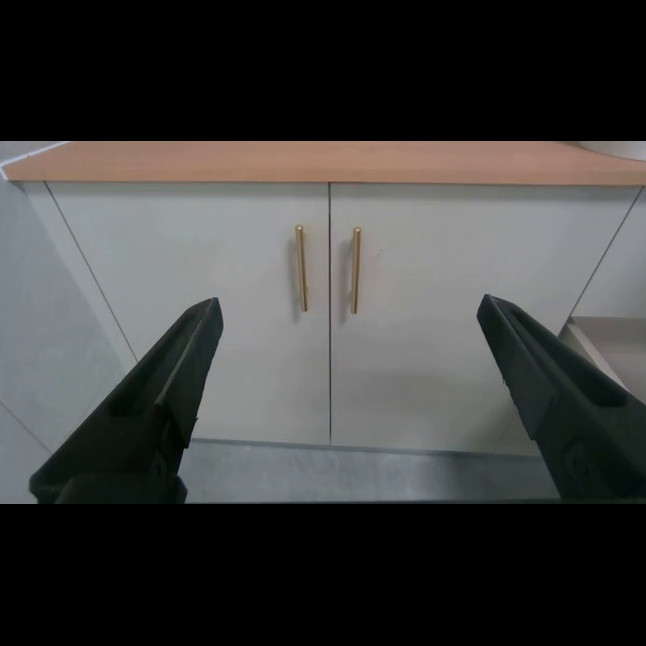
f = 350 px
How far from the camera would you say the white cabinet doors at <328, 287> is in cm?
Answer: 57.9
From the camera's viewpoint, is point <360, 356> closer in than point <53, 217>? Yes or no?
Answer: no
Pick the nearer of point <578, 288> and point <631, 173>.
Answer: point <631, 173>
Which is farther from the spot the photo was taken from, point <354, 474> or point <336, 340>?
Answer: point <354, 474>
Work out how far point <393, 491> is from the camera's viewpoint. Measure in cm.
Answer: 93.4
